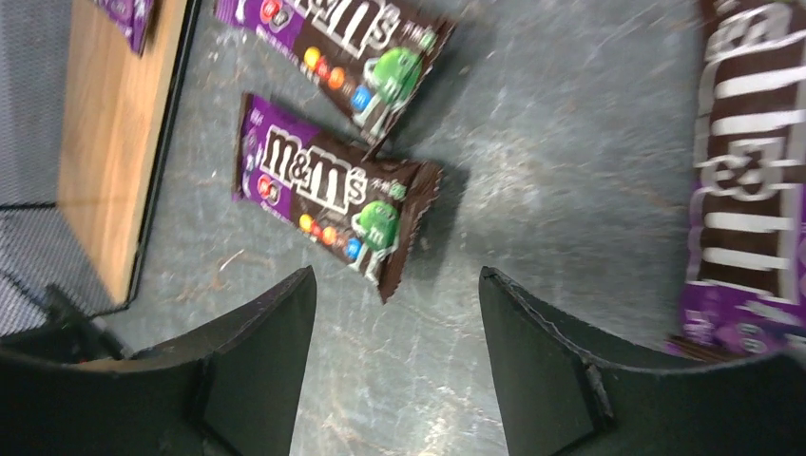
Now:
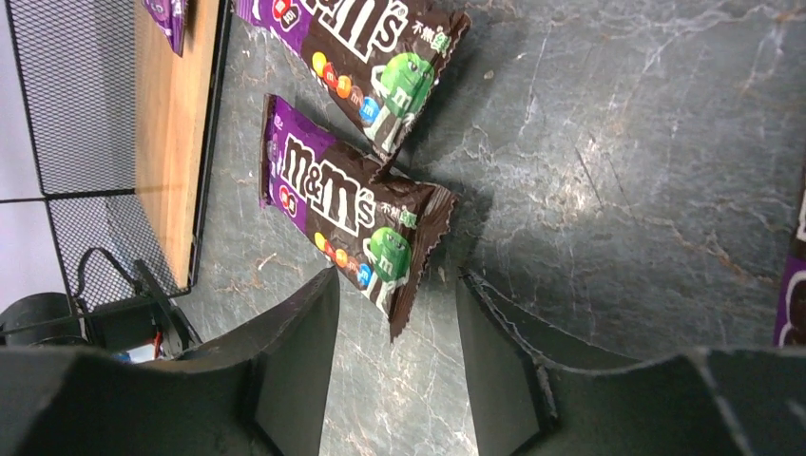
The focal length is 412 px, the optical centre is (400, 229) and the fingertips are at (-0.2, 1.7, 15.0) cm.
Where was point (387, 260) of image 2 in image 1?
[377, 231]
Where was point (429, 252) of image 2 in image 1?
[420, 216]
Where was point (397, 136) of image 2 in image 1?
[385, 122]
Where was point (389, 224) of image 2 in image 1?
[379, 198]
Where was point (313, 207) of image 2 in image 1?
[299, 191]
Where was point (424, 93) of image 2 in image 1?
[412, 83]
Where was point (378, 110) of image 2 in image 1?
[369, 99]
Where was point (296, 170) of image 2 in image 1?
[279, 159]
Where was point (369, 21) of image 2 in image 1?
[363, 21]
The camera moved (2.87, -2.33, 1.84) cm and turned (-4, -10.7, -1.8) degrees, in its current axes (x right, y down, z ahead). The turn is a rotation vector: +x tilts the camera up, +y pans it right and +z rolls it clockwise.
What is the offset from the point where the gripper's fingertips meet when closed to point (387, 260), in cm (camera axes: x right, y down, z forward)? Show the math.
In image 1: (377, 231)
Lens distortion: small
Corrected for the turn = (377, 231) rotated by (4, 10.7, 1.8) degrees = (455, 203)
Shift in x = 455 − 387 = 68 px
Pixels from centre = 455 − 400 = 55 px
Depth = (focal length × move right − pixels from centre × move ahead) / shift = (412 × 2.87 − 55 × 1.84) / 68 = (1182.44 − 101.2) / 68 = 1081.24 / 68 = 15.9 cm
Right of the camera = (x − centre x) × depth / focal length = (387 − 400) × 15.9 / 412 = -0.5 cm
Down from the camera = (y − centre y) × depth / focal length = (260 − 229) × 15.9 / 412 = 1.2 cm
From the fingertips = (right, down, depth) − fingertips = (-0.5, 1.2, 15.9) − (-0.2, 1.7, 15.0) = (-0.3, -0.5, 0.9) cm
Is that point where the fingertips would close? maybe
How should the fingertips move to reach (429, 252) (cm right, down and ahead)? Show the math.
In image 1: (420, 216)
Lens distortion: small
Corrected for the turn = (420, 216) rotated by (4, 10.7, 1.8) degrees = (500, 188)
Shift in x = 500 − 429 = 71 px
Pixels from centre = 500 − 400 = 100 px
Depth = (focal length × move right − pixels from centre × move ahead) / shift = (412 × 2.87 − 100 × 1.84) / 71 = (1182.44 − 184) / 71 = 998.44 / 71 = 14.1 cm
Right of the camera = (x − centre x) × depth / focal length = (429 − 400) × 14.1 / 412 = 1.0 cm
Down from the camera = (y − centre y) × depth / focal length = (252 − 229) × 14.1 / 412 = 0.8 cm
From the fingertips = (right, down, depth) − fingertips = (1.0, 0.8, 14.1) − (-0.2, 1.7, 15.0) = (1.2, -0.9, -0.9) cm
Is that point where the fingertips would close? maybe
